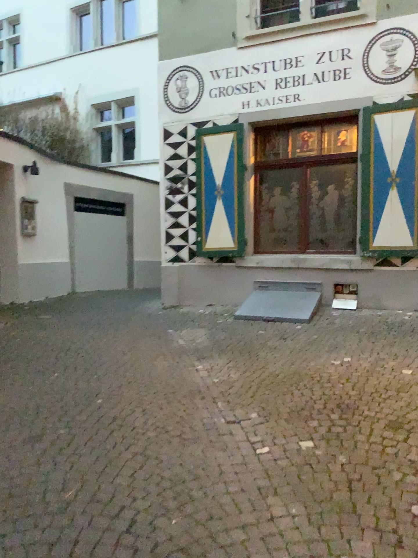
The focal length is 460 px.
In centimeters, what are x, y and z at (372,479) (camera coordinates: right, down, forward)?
(82, 103, 230)

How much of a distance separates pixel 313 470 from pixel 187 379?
1647 millimetres

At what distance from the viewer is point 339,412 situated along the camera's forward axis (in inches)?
121

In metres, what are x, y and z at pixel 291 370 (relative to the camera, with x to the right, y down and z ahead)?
(0.72, 0.84, 3.97)

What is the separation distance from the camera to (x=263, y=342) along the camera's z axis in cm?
495

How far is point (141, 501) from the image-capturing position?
6.84ft

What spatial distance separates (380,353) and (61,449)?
116 inches

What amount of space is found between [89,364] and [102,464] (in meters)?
1.83

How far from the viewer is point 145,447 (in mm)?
2617

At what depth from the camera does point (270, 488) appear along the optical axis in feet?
7.38

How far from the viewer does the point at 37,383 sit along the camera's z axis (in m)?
3.56

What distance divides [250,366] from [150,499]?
218 centimetres

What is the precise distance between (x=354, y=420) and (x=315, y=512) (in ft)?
3.29

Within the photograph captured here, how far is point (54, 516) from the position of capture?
6.37 ft

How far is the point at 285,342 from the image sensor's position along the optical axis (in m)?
4.88

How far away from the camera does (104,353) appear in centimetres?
452

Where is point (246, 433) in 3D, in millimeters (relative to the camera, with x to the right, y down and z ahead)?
(233, 989, 2840)
